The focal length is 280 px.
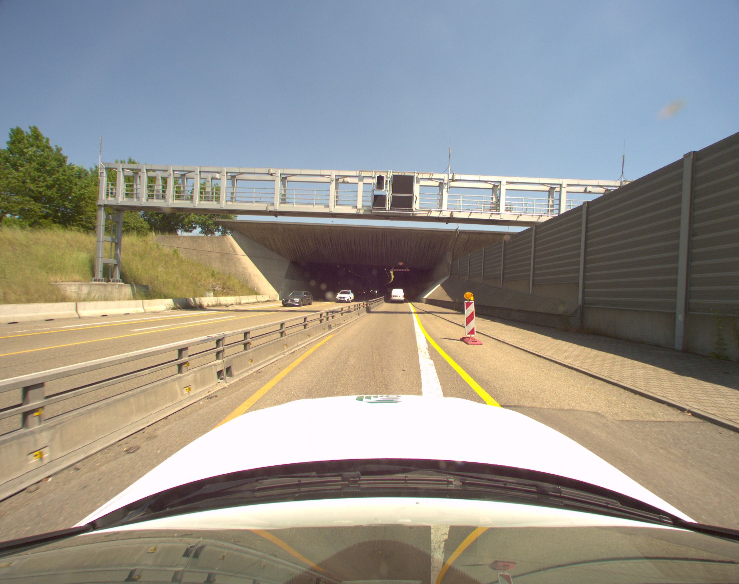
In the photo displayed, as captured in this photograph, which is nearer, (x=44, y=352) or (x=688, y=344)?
(x=44, y=352)

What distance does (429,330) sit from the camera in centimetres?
1122

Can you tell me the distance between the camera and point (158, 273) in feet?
82.4

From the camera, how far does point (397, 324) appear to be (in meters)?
13.5

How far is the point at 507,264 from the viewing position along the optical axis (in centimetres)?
1907

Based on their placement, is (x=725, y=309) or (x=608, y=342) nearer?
(x=725, y=309)

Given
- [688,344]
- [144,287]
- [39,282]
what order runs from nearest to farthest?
1. [688,344]
2. [39,282]
3. [144,287]

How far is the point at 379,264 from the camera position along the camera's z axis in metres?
40.5

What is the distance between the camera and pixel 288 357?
650cm

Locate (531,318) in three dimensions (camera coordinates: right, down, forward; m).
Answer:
(7.95, 1.39, 13.99)

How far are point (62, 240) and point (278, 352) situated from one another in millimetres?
25911

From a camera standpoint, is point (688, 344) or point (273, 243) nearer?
point (688, 344)

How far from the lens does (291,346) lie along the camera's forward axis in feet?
23.4

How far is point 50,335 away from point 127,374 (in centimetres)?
1025

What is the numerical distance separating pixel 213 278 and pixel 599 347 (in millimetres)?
33575

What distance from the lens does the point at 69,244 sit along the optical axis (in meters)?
20.9

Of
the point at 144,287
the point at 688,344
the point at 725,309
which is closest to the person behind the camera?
the point at 725,309

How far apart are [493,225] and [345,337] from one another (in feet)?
46.4

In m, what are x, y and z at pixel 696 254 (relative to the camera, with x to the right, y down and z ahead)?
(8.53, -0.95, 7.33)

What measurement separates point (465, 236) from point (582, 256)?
24.1 meters

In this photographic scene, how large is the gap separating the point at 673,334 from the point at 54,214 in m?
35.8

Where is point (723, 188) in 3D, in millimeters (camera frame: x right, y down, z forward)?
(8543, -2472, 6766)

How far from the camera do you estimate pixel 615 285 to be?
9922 mm
